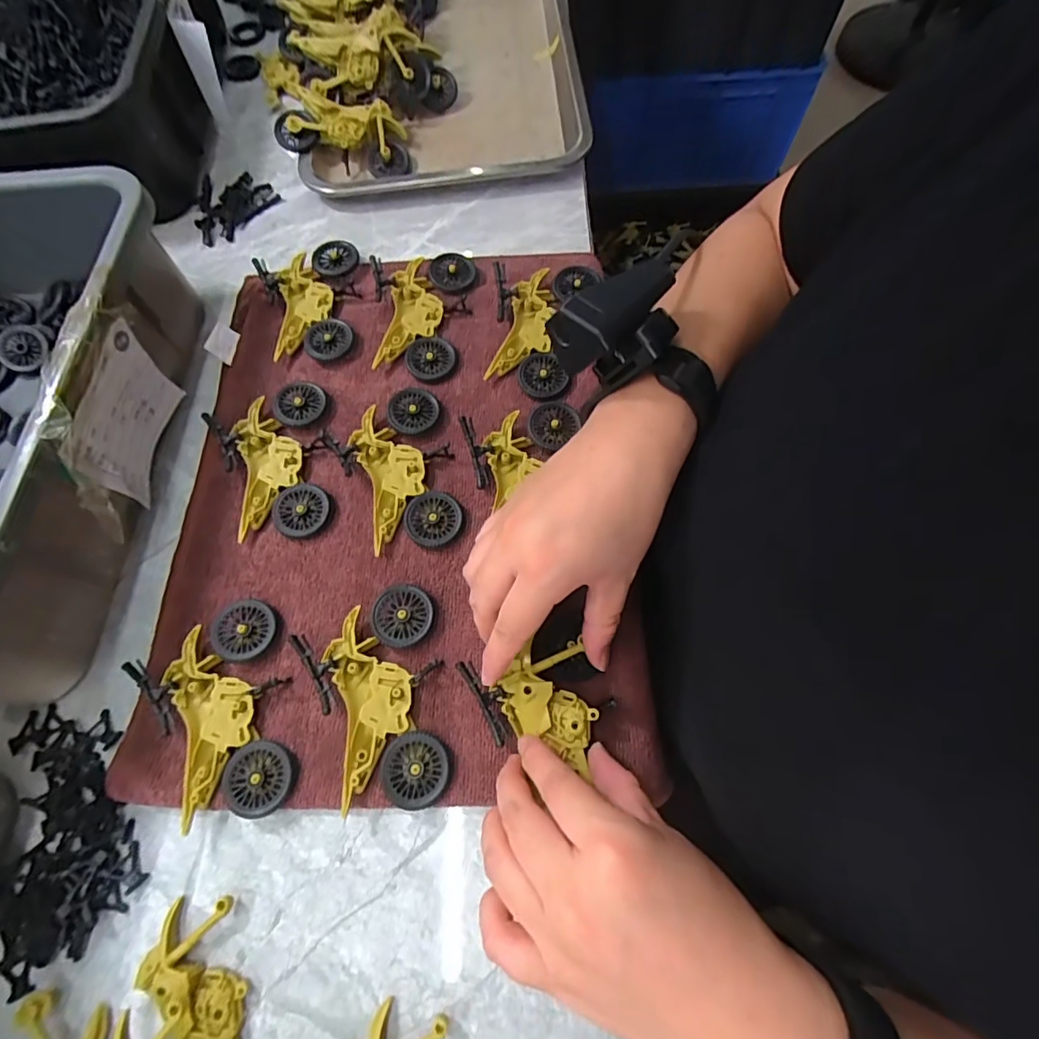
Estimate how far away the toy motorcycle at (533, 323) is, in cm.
39.2
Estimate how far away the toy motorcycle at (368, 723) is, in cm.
29.7
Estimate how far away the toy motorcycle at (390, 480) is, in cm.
35.0
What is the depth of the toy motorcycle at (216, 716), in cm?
29.8
